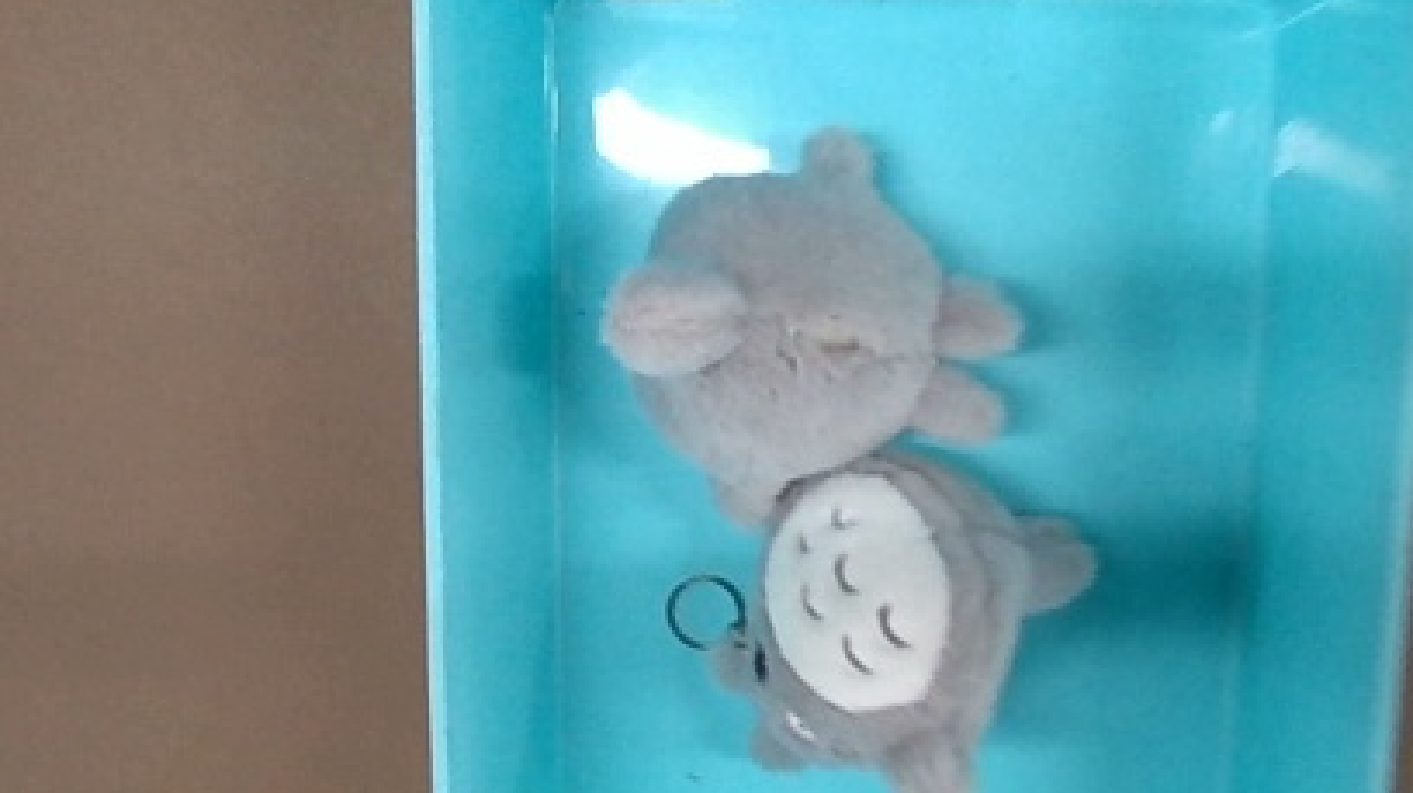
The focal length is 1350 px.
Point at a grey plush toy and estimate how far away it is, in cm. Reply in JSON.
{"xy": [898, 580], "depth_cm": 36.3}
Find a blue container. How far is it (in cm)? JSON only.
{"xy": [1154, 105], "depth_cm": 41.0}
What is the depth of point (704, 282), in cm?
34.5
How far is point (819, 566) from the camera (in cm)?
37.1
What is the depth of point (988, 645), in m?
0.367
